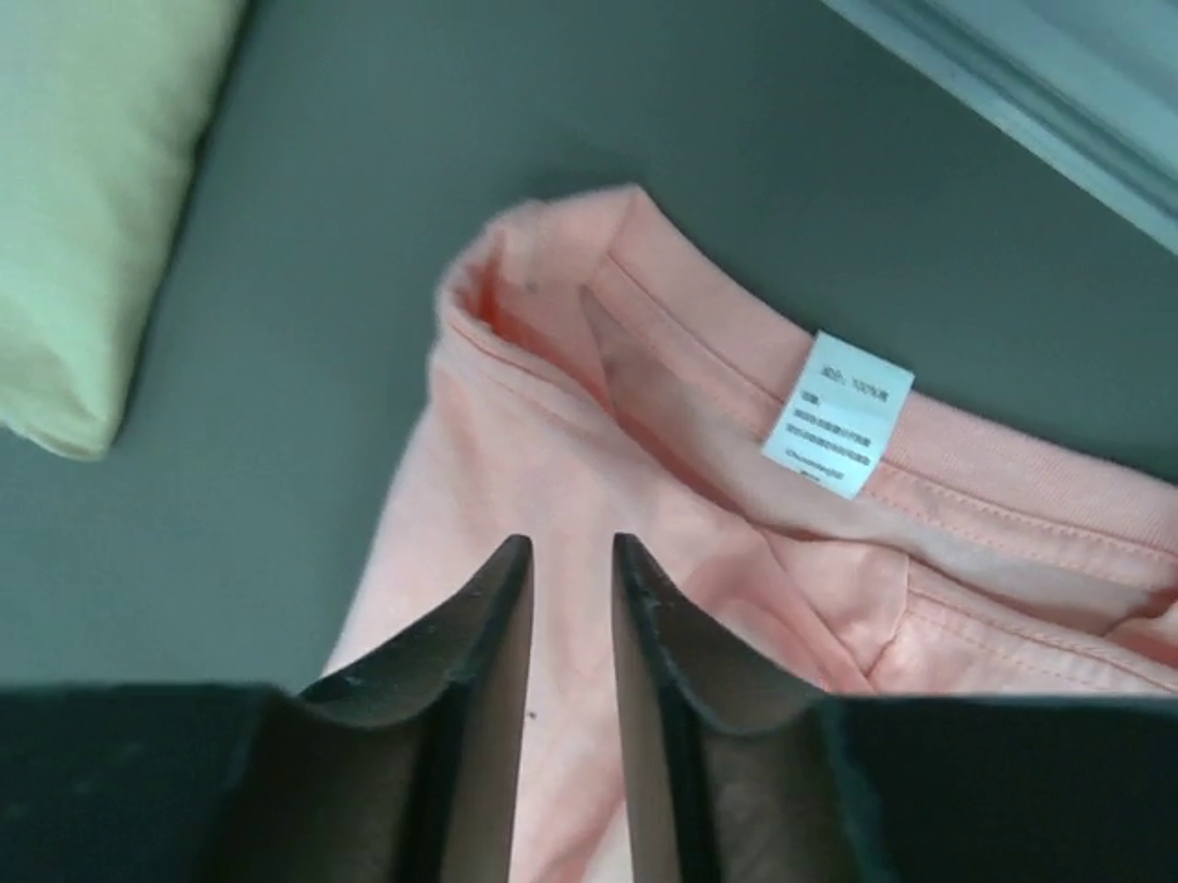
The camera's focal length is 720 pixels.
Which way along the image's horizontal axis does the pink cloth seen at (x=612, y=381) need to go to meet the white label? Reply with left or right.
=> Right.
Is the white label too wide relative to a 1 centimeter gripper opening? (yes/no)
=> Yes.
